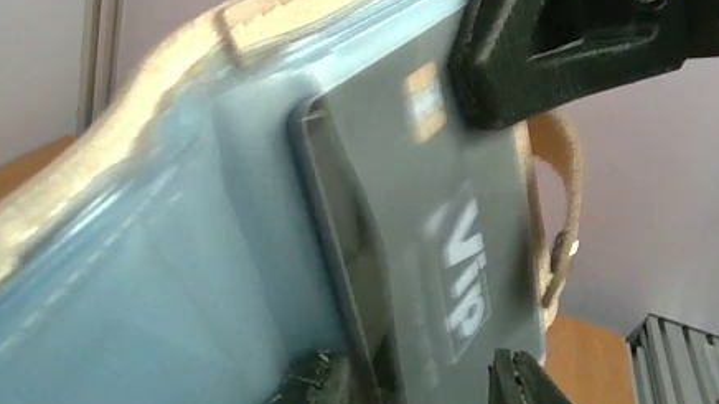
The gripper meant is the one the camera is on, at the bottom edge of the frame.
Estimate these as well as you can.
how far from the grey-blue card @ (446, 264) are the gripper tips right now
20 millimeters
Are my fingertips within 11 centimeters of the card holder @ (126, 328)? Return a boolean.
True
